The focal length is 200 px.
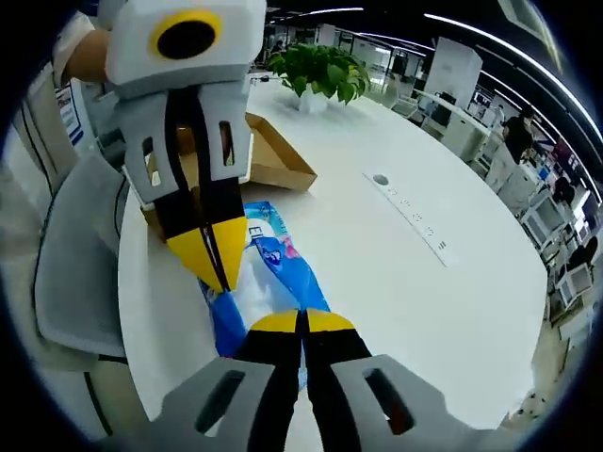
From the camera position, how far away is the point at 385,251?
1.045 ft

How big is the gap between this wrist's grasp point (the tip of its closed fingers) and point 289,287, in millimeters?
23

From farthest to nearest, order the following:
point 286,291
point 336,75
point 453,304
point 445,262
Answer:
point 336,75
point 445,262
point 453,304
point 286,291

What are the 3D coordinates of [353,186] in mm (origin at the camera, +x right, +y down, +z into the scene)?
(111, -77, 418)

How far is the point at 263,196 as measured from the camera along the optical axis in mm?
376

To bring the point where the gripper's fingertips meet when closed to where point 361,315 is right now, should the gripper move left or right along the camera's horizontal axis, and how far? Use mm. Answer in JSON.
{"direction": "right", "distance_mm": 71}

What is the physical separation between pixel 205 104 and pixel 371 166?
466 mm

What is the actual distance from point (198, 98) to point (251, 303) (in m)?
0.133

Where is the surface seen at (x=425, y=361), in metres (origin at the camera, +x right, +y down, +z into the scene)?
(0.182, 0.206, 0.198)

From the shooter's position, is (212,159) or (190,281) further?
(190,281)

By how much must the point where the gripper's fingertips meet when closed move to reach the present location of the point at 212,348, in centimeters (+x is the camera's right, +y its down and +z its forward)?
(-12.8, 10.8, 7.2)

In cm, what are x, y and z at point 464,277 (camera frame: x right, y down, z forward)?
(32.3, 11.0, 29.0)

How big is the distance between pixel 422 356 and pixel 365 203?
0.996 ft

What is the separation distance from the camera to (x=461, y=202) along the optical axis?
43.8 centimetres

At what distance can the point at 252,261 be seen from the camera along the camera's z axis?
14.9 cm

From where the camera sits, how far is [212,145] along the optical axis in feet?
0.313

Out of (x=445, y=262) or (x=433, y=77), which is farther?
(x=433, y=77)

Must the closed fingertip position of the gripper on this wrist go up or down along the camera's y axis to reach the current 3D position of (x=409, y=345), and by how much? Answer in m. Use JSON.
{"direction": "down", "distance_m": 0.123}

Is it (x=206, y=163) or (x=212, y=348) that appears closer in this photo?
(x=206, y=163)

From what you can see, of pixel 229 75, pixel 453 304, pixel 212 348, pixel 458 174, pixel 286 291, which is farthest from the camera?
pixel 458 174

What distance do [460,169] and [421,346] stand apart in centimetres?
68.1

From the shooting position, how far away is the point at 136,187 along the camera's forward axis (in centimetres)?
7.5

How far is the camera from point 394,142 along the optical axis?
601 mm

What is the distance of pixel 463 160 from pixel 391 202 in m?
3.017

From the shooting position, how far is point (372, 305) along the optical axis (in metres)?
0.257

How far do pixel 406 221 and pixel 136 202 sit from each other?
0.599m

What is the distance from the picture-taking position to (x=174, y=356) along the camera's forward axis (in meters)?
0.180
